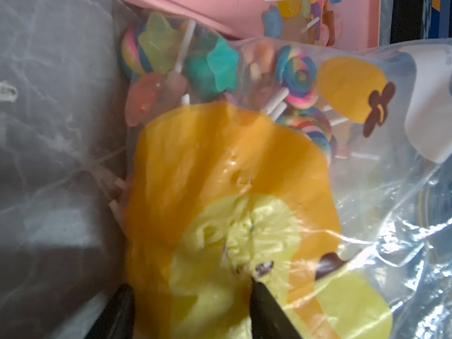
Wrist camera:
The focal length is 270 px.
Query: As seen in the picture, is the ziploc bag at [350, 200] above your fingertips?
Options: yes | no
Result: yes
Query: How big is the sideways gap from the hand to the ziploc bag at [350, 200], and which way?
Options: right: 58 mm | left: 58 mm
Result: right: 58 mm
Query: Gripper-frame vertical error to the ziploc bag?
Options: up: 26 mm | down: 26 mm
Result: up: 26 mm
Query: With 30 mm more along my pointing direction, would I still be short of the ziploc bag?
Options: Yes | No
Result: No
